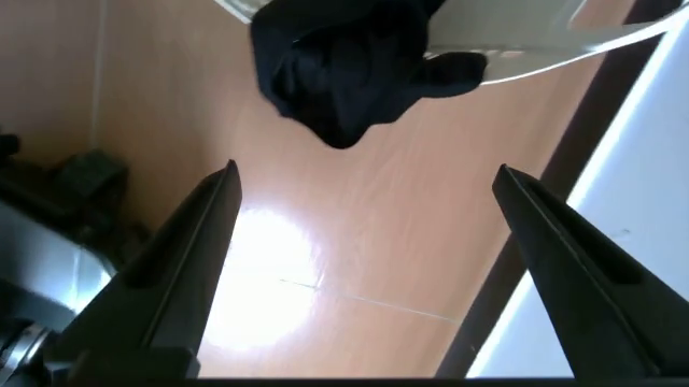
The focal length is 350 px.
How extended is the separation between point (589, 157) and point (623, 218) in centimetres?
12.7

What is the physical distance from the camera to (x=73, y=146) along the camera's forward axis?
2.054 feet

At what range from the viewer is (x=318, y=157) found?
2.109 feet

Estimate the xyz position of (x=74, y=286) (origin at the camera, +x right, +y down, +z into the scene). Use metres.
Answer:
(-0.328, 0.116, 0.419)

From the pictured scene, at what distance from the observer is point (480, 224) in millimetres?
696

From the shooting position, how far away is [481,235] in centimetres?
70.4

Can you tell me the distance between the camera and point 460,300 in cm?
75.2

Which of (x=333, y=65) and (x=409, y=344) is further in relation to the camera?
(x=409, y=344)

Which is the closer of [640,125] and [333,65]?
[333,65]

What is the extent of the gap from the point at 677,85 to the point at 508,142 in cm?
23.5

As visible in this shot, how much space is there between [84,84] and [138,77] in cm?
9.6

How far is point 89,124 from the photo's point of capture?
2.015 feet

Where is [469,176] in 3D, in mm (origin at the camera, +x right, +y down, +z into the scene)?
(242, -30, 662)

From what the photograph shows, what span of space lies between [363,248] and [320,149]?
8.69 inches

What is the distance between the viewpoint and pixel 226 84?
596 mm

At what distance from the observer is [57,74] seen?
0.59m

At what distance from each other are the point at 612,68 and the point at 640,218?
0.28 metres

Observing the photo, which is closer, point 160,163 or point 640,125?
point 640,125

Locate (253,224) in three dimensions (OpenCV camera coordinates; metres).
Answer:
(-0.174, 0.062, 0.680)

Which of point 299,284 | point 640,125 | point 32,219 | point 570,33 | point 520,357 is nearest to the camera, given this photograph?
point 570,33

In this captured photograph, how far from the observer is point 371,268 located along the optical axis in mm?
721

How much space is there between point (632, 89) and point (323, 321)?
700mm

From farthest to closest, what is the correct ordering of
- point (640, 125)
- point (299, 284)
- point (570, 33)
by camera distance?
point (299, 284) > point (640, 125) > point (570, 33)
